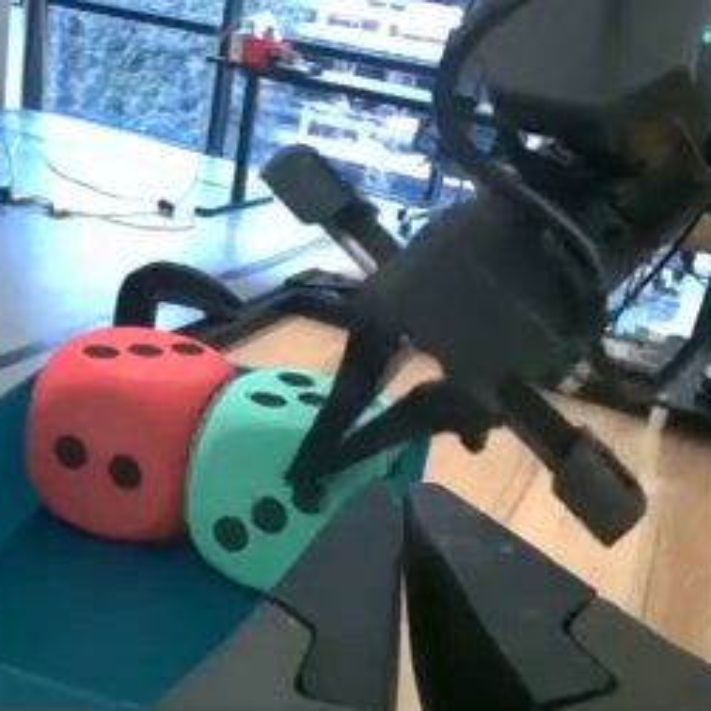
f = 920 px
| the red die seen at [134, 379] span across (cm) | 7.5 |
